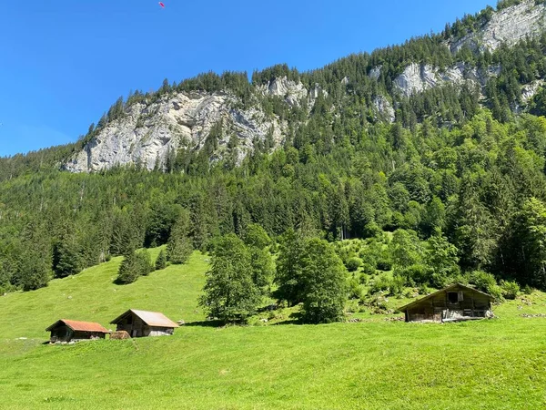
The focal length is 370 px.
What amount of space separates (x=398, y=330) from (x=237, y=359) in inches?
691

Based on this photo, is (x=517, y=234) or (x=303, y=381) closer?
(x=303, y=381)

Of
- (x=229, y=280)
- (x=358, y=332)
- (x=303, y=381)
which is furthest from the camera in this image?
(x=229, y=280)

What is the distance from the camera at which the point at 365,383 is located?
21.0m

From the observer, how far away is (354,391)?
66.6ft

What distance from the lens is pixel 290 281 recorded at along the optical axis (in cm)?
6494

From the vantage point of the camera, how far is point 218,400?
69.8ft

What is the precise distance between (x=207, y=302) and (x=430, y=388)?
4403 cm

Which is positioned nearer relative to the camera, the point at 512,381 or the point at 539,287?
the point at 512,381

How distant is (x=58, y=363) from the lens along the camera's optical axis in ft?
133

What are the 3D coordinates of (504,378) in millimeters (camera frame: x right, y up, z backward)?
(11487, -8598, -18156)

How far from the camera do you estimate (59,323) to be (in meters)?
52.8

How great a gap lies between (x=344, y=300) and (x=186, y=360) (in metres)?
26.1

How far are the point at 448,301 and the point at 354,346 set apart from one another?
25896 mm

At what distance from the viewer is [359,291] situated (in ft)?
218

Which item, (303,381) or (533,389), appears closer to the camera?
(533,389)

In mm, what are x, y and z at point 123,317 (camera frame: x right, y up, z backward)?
(-22287, -16732, -54500)

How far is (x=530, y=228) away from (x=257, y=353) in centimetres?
5908

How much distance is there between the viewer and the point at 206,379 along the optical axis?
2844 cm

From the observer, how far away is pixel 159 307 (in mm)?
69062

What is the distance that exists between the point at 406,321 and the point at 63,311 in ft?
206

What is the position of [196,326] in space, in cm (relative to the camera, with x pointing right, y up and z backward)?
(-1138, -1797, -5416)

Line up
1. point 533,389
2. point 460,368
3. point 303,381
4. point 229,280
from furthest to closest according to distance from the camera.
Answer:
point 229,280 > point 303,381 > point 460,368 > point 533,389
